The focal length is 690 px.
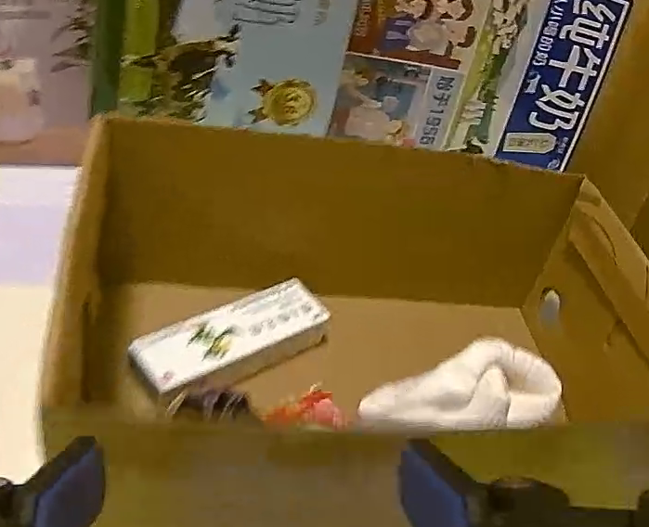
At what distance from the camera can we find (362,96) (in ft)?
2.05

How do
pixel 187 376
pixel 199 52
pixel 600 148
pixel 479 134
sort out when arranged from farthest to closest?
pixel 600 148 > pixel 479 134 > pixel 199 52 > pixel 187 376

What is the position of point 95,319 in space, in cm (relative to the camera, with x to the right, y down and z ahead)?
(-14.6, 3.5, 42.4)

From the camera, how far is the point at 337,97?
0.62m

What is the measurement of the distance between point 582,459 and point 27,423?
11.57 inches

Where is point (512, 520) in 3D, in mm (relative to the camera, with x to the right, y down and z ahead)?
(27, 36, 90)

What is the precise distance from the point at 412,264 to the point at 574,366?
13.7cm

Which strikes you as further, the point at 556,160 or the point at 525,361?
the point at 556,160

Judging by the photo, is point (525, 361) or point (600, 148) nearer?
point (525, 361)

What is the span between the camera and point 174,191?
16.38 inches

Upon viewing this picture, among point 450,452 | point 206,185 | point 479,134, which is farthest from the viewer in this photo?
point 479,134

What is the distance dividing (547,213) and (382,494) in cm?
26.7

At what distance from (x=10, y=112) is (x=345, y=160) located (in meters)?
0.28

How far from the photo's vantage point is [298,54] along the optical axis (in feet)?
1.78

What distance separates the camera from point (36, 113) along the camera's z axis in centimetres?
51.0

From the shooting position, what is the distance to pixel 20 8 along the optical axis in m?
0.45

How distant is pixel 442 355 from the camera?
0.48 metres

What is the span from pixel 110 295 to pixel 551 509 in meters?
0.39

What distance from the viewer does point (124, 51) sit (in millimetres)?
498

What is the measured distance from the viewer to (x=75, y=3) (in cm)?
46.0

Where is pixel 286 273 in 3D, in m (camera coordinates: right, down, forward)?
(-0.026, 0.007, 0.476)

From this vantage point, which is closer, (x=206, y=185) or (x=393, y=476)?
(x=393, y=476)

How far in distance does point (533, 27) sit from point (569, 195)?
0.722 ft
